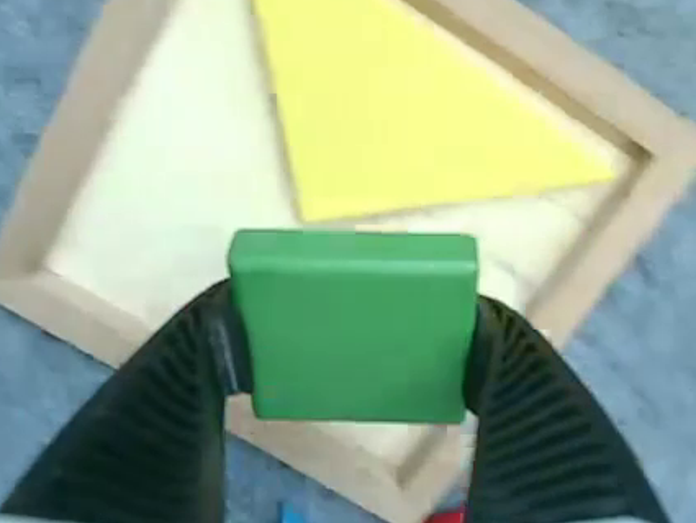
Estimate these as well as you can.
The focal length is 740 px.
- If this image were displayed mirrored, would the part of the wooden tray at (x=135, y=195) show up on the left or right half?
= right
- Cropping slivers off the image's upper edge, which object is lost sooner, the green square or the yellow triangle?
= the yellow triangle
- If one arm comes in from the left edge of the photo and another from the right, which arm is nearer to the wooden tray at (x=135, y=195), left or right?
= left
